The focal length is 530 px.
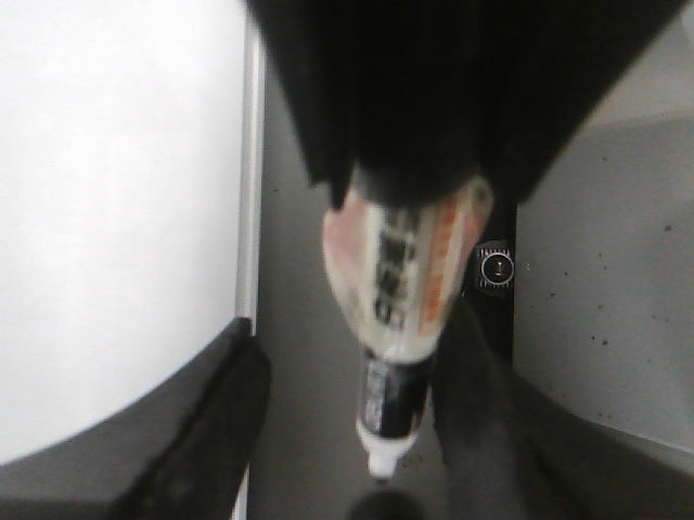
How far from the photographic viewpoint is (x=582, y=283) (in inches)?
25.10

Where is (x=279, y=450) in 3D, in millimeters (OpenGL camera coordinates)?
(-131, -408, -1016)

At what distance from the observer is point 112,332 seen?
0.294 metres

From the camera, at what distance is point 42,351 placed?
10.53 inches

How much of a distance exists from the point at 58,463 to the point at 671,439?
0.556 meters

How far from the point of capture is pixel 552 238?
0.712m

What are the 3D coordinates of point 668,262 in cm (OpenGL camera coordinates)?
(30.1, -2.5, -50.3)

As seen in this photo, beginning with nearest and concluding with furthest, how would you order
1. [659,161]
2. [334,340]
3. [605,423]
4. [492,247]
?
1. [659,161]
2. [605,423]
3. [492,247]
4. [334,340]

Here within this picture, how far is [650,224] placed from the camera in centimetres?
53.1

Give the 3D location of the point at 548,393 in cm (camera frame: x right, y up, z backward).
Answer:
(26.3, -20.8, -70.3)

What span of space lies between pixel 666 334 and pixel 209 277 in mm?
422

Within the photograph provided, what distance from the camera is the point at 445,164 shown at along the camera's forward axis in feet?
0.228

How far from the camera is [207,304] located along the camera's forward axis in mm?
342

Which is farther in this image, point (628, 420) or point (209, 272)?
point (628, 420)

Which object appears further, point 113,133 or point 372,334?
point 113,133

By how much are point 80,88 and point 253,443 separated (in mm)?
233

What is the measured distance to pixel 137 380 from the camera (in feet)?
1.001

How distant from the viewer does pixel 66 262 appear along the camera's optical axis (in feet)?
0.902

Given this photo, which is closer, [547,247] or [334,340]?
[547,247]

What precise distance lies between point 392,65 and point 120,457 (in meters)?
0.059

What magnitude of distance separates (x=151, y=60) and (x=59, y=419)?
201 mm

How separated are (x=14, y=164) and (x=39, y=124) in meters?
0.023

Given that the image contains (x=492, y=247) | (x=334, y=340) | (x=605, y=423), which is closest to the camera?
(x=605, y=423)
